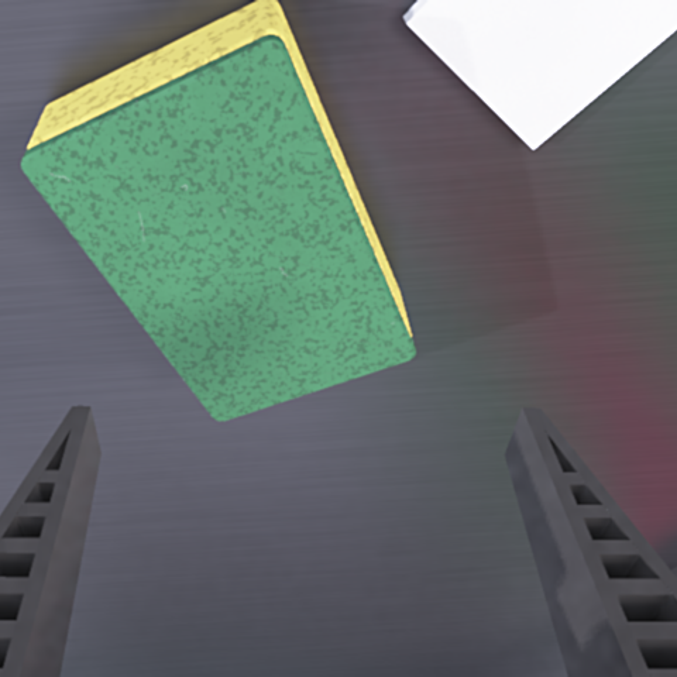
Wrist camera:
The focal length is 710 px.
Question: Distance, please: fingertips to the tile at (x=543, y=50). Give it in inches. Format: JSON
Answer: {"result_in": 4.8}

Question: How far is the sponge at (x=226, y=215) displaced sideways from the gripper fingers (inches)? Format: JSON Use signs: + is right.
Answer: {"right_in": -0.7}

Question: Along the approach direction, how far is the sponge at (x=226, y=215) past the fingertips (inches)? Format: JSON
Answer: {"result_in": 2.6}

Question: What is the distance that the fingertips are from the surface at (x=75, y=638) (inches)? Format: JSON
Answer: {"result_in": 13.1}

